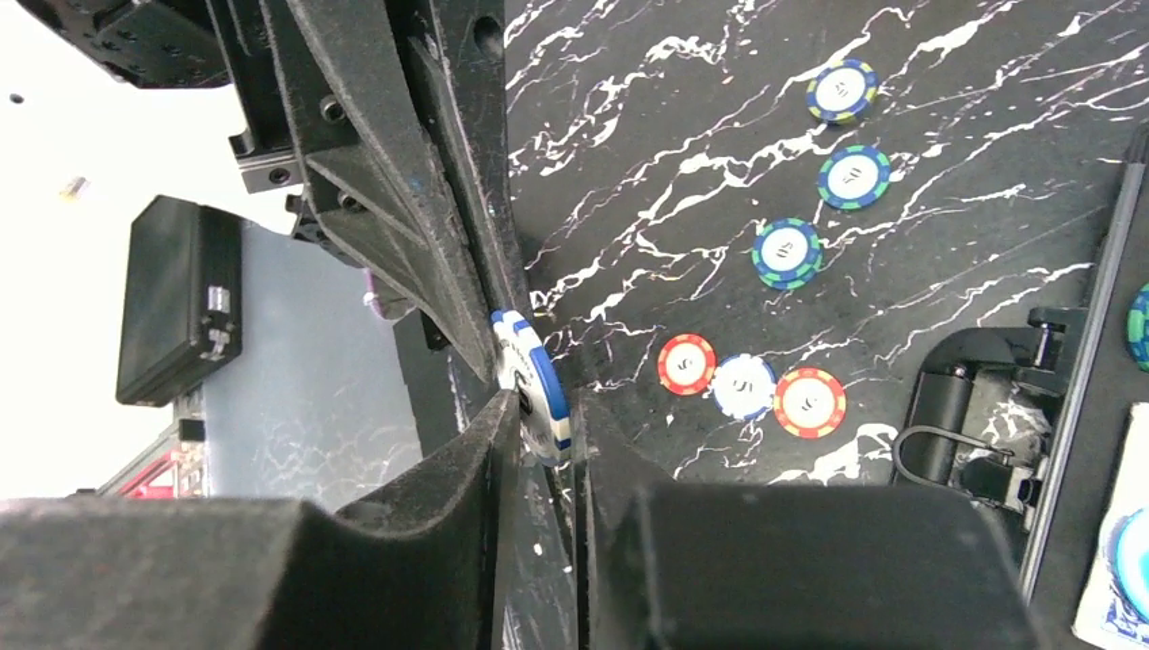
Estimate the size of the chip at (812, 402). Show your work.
True span ~ 3.9 cm
Opposite edges: (774, 402), (846, 402)
Span in the image = 846 - 774 = 72 px
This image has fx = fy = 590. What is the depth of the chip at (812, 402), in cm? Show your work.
Depth = focal length * true span / span in the image = 590 * 3.9 / 72 = 32.0 cm
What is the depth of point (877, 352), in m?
0.32
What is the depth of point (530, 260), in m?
0.48
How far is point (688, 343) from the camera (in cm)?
38.5
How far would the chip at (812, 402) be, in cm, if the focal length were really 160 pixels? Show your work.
Depth = focal length * true span / span in the image = 160 * 3.9 / 72 = 8.7 cm
